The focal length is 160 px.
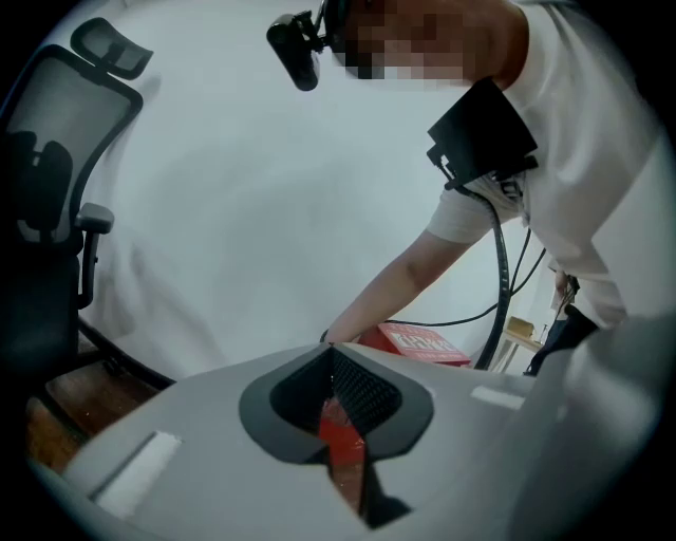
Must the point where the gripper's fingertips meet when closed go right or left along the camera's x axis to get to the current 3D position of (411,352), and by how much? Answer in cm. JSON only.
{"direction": "right", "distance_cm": 13.9}

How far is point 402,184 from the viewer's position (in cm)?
41.3

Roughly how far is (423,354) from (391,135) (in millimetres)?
584

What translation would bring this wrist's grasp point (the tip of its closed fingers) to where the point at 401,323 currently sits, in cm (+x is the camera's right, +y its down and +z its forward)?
(17.9, 10.6, 33.3)

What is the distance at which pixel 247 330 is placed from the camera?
36.9 centimetres

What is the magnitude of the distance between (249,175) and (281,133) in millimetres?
132

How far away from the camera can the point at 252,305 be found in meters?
0.36

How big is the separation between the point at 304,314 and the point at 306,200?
0.28m

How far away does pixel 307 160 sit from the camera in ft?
1.10

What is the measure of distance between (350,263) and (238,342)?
37.0 centimetres

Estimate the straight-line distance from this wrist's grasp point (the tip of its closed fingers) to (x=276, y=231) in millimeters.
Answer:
319

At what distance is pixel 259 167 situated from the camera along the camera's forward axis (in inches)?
12.25

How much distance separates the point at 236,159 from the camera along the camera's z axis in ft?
0.95

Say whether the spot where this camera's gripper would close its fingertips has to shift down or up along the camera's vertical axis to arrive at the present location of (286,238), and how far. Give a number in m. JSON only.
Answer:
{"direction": "up", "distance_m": 0.129}

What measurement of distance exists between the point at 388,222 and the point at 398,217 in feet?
0.13

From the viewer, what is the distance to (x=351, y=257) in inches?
16.11

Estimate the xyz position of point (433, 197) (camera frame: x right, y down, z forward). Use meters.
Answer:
(0.309, -0.240, 0.451)

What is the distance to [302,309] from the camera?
1.305 ft

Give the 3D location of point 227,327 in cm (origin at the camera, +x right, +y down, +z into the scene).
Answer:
(-29.0, 14.8, 35.3)

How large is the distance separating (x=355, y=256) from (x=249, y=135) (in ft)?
1.33

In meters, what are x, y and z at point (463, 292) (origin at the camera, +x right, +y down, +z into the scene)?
(0.526, 0.093, 0.573)

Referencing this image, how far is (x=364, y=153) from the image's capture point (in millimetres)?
369
